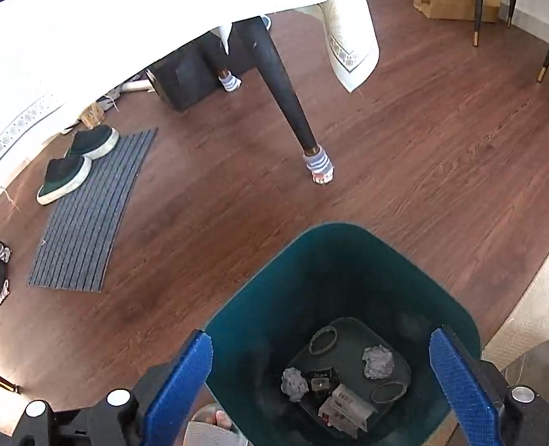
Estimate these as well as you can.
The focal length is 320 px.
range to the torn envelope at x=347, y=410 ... 17 in
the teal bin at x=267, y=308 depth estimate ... 15 in
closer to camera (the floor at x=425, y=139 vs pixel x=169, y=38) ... pixel x=169, y=38
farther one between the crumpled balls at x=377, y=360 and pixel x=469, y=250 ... pixel x=469, y=250
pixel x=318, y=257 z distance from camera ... 14 in
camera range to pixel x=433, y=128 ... 29 in
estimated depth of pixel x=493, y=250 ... 21 in
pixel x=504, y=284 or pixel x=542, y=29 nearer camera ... pixel x=504, y=284
